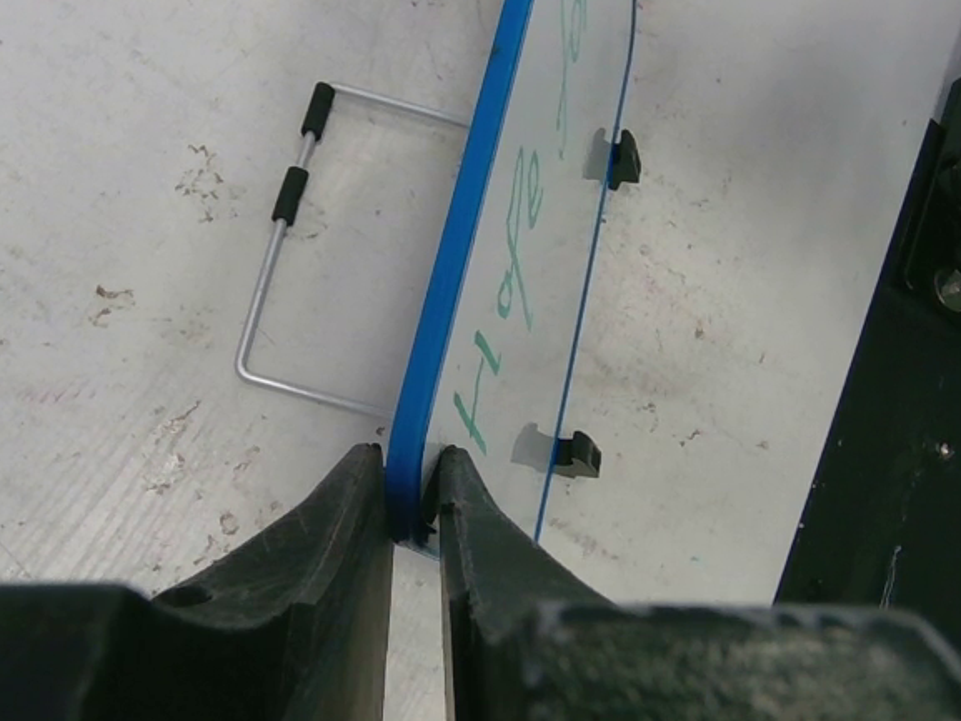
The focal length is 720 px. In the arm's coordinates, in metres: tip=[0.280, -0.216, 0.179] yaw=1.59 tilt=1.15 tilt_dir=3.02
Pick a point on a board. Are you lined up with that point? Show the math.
Board: at (482, 403)
Where the gripper would land if lowered straight down: (300, 511)
Error right in the image ≈ 0.018 m
Error up in the image ≈ 0.015 m
Image right, in the arm's axes = (cos(yaw), sin(yaw)) = (cos(1.59), sin(1.59)) = (-0.019, 1.000)
Image up, in the arm's axes = (-sin(yaw), cos(yaw)) = (-1.000, -0.019)
Move = error right × image right + error up × image up = 0.018 × (-0.019, 1.000) + 0.015 × (-1.000, -0.019) = (-0.015, 0.018) m
Goal = tip + move = (0.280, -0.216) + (-0.015, 0.018) = (0.265, -0.198) m
Length of the move = √((-0.015)² + 0.018²) = 0.023 m
Lined up (within 0.02 m)? 0.023 ≥ 0.02, so no
